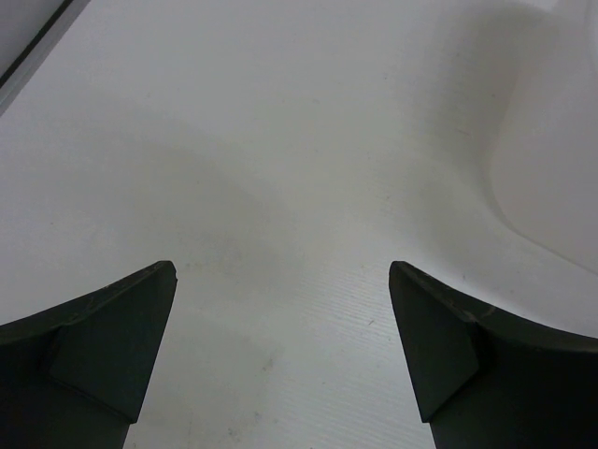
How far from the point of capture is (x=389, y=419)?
0.258 metres

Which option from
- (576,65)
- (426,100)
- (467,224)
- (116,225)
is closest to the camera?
(116,225)

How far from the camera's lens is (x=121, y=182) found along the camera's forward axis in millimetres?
293

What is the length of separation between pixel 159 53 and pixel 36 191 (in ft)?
0.533

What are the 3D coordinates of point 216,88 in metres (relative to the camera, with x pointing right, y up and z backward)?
(-0.078, 0.129, -0.333)

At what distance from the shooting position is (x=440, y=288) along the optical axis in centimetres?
11.0

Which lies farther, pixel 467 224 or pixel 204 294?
pixel 467 224

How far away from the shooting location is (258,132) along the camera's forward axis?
1.062 feet

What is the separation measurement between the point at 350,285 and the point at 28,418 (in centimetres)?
23.7

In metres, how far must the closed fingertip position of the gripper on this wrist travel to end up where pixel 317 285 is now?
0.139

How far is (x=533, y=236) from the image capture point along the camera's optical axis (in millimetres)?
320

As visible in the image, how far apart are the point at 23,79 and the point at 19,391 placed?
354mm

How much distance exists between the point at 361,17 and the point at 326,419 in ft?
1.262

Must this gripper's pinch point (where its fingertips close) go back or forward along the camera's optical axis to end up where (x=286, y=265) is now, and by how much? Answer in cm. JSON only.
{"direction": "forward", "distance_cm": 13.7}

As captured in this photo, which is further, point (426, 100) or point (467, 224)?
point (426, 100)

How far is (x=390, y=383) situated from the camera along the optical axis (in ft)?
0.873

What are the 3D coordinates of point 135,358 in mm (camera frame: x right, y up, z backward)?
(-51, -39, -111)

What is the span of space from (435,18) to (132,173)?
35.8 cm

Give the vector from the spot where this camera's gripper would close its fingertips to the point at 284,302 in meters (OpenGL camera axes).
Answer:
(-0.007, -0.039, -0.128)

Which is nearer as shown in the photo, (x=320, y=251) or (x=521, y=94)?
(x=320, y=251)

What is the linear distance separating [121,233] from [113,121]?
102 millimetres

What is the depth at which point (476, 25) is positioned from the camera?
0.403 meters

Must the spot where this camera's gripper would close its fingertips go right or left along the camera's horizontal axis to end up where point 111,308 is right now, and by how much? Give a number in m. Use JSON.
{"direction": "left", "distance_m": 0.045}

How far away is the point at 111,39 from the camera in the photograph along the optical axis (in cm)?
33.8

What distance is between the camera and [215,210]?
29.5 cm

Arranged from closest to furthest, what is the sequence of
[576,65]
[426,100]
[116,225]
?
[116,225]
[426,100]
[576,65]

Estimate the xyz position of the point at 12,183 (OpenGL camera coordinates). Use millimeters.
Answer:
(-226, 36, -283)
